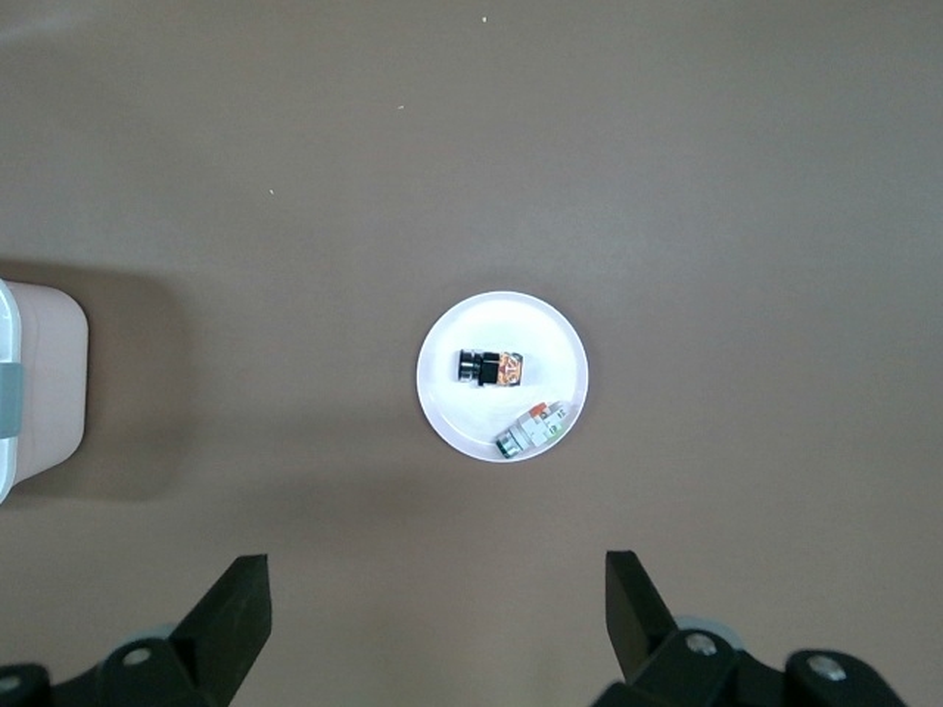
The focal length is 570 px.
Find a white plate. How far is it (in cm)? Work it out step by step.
Pixel: (457, 411)
Endpoints: (416, 377), (588, 377)
Apparent size = 588 - 416 = 172 px
True size: about 18.7 cm
Depth = focal length * true size / apparent size = 570 * 18.7 / 172 = 62.0 cm
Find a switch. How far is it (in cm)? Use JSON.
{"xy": [489, 368], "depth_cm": 60.3}
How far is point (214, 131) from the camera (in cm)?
61.7
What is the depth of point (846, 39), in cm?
60.7
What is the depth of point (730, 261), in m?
0.622
